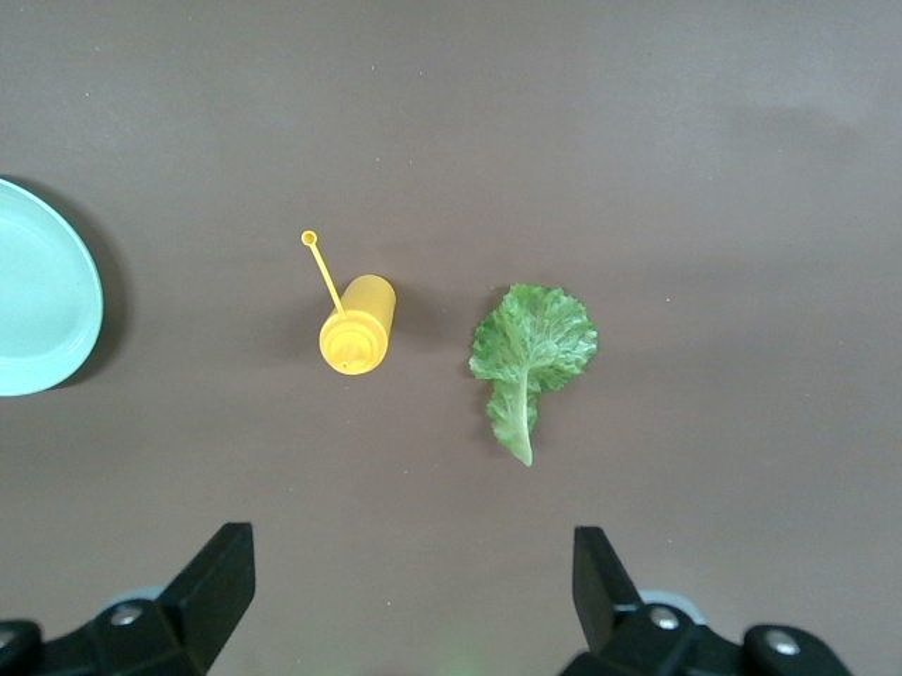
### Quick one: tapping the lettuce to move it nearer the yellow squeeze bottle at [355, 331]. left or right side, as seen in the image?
Right

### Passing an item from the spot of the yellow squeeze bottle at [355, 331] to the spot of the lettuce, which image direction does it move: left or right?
Right

